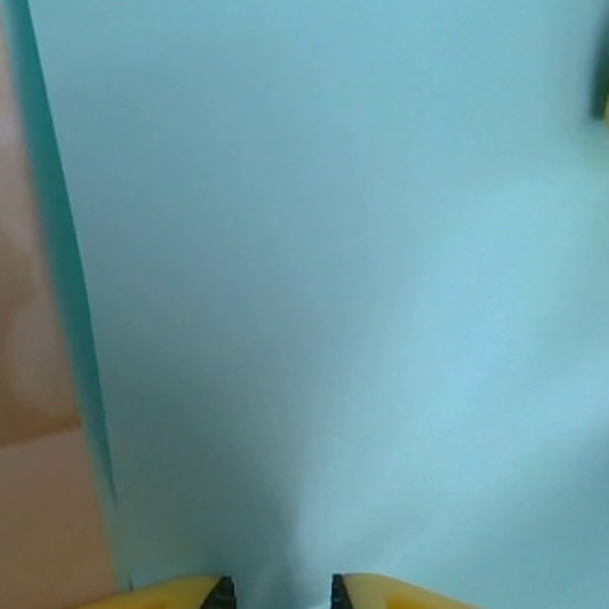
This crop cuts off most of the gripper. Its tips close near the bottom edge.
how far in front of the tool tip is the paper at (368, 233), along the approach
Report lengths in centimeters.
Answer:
1.7cm
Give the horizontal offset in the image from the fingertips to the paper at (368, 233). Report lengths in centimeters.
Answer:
1.1cm to the right
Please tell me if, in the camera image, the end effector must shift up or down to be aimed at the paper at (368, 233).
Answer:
up
